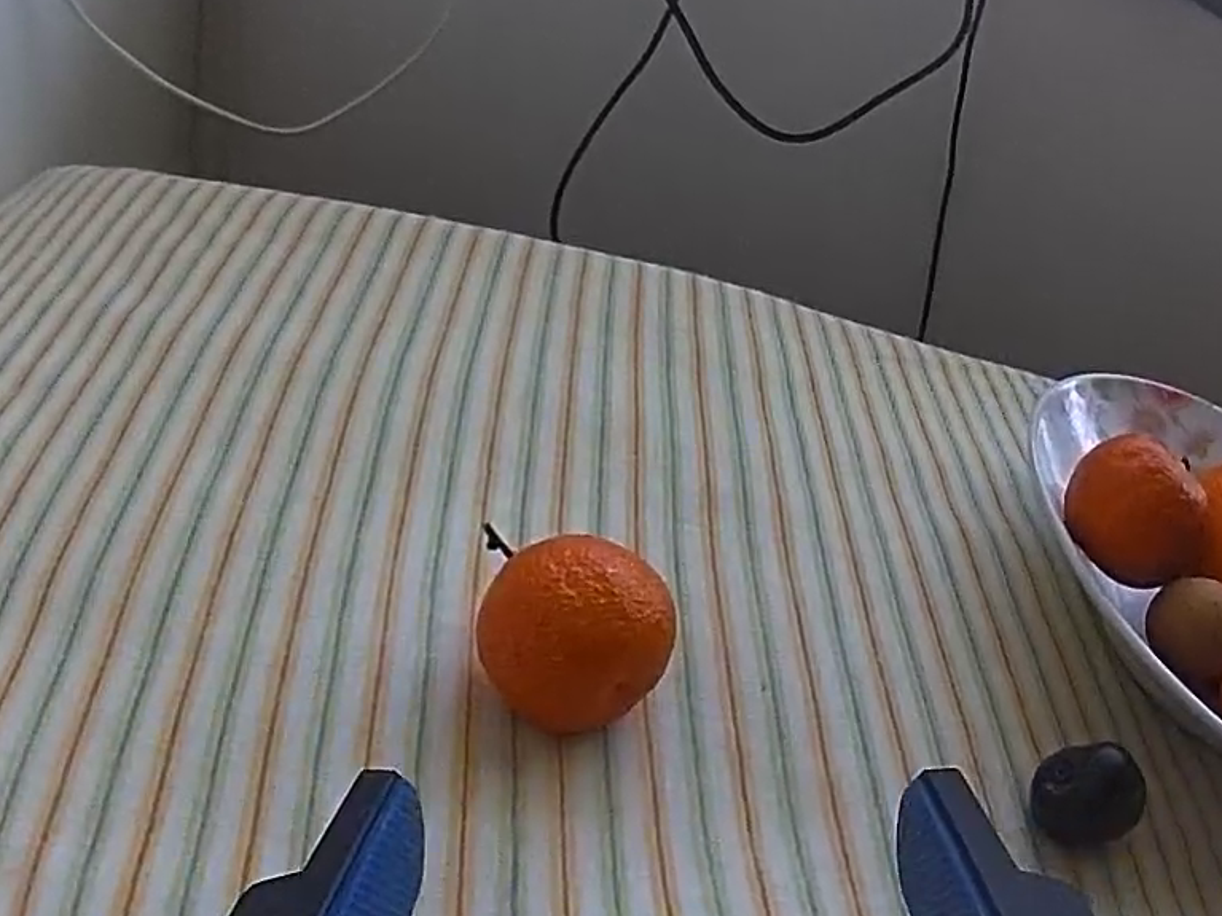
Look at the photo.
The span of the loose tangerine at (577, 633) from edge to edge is 3.6 centimetres.
